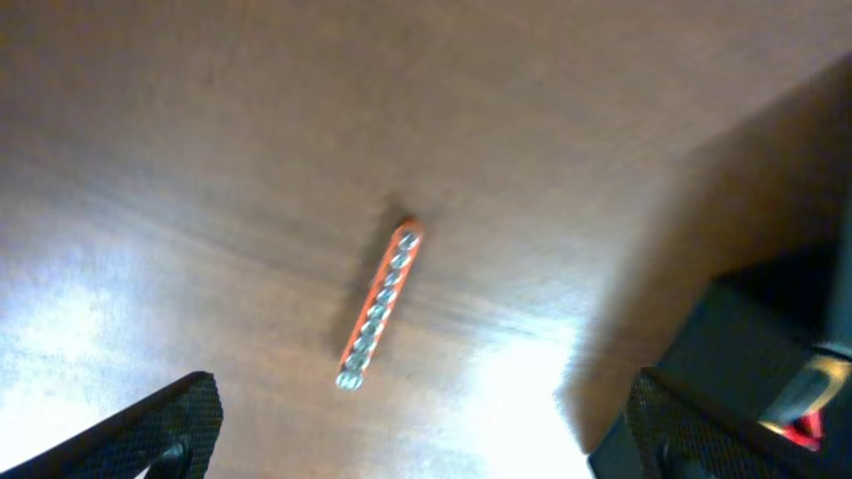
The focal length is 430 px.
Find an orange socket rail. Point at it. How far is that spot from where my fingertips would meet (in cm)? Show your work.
Where the fingertips would meet: pixel (423, 393), depth ~ 9.5 cm
Orange socket rail: pixel (406, 238), depth ~ 25.9 cm
Forward = object depth - fingertip depth = 25.9 - 9.5 = 16.4 cm
Right of the fingertips ~ -1.1 cm
Down from the fingertips ~ -3.5 cm
Distance = sqrt(forward**2 + right**2 + down**2) = sqrt(16.4**2 + (-1.1)**2 + (-3.5)**2) = 16.8 cm
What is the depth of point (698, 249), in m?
0.289
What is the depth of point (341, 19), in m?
0.225
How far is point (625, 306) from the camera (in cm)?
30.3
